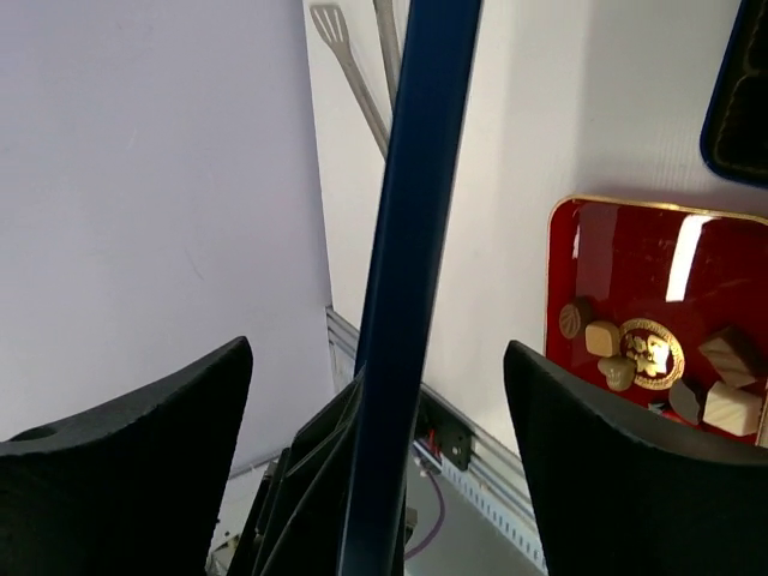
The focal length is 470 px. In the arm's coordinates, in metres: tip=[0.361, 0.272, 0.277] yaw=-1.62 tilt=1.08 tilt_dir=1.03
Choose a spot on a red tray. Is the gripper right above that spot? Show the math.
Red tray: pixel (681, 269)
Spot straight below the gripper: (748, 225)
Gap right in the picture ≈ -0.034 m
Gap up in the picture ≈ -0.042 m
Picture right, in the arm's axes = (cos(yaw), sin(yaw)) = (cos(-1.62), sin(-1.62)) = (-0.049, -0.999)
Picture up, in the arm's axes = (-sin(yaw), cos(yaw)) = (0.999, -0.049)
Move = gap right × picture right + gap up × picture up = -0.034 × (-0.049, -0.999) + (-0.042) × (0.999, -0.049) = (-0.040, 0.036) m
Target = tip + move = (0.361, 0.272) + (-0.040, 0.036) = (0.321, 0.308) m
Distance to move = √((-0.040)² + 0.036²) = 0.054 m
Lined up (within 0.02 m)? 0.054 ≥ 0.02, so no
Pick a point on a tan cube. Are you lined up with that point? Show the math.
Tan cube: pixel (601, 335)
Spot straight below the gripper: (748, 225)
Gap right in the picture ≈ -0.073 m
Gap up in the picture ≈ -0.111 m
Picture right, in the arm's axes = (cos(yaw), sin(yaw)) = (cos(-1.62), sin(-1.62)) = (-0.049, -0.999)
Picture up, in the arm's axes = (-sin(yaw), cos(yaw)) = (0.999, -0.049)
Move = gap right × picture right + gap up × picture up = -0.073 × (-0.049, -0.999) + (-0.111) × (0.999, -0.049) = (-0.107, 0.078) m
Target = tip + move = (0.361, 0.272) + (-0.107, 0.078) = (0.254, 0.350) m
Distance to move = √((-0.107)² + 0.078²) = 0.132 m
Lined up (within 0.02 m)? 0.132 ≥ 0.02, so no
